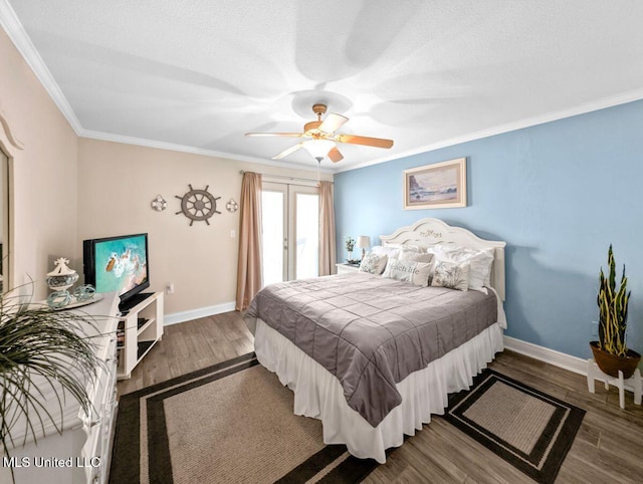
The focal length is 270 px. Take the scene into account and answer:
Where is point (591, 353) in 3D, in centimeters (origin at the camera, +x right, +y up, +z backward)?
(261, -108, -257)

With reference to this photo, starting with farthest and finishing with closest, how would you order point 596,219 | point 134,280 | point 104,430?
point 134,280, point 596,219, point 104,430

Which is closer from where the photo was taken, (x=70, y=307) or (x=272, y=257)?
(x=70, y=307)

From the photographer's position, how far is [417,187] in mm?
3939

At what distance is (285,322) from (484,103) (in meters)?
2.74

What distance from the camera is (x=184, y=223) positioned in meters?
3.90

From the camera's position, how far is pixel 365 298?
8.20ft

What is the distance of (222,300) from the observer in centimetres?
427

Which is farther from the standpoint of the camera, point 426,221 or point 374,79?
point 426,221

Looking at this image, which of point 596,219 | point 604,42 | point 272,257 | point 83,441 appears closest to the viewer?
point 83,441

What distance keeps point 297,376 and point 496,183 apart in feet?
10.0

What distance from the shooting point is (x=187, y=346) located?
3.12 m

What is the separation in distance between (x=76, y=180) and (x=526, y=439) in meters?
4.91

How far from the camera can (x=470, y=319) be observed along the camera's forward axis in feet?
7.89

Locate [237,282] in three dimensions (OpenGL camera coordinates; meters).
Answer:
(-1.38, -0.67, -4.37)

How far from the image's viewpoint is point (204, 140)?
352cm

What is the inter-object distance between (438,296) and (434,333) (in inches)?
25.9

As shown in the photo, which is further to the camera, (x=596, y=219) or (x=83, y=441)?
(x=596, y=219)

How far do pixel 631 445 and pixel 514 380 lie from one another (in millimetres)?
769

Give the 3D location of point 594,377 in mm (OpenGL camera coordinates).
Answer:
(2386, -1182, -2326)

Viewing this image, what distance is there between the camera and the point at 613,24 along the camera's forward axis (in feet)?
4.93

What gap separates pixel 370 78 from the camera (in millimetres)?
2021

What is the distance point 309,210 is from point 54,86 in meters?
3.68
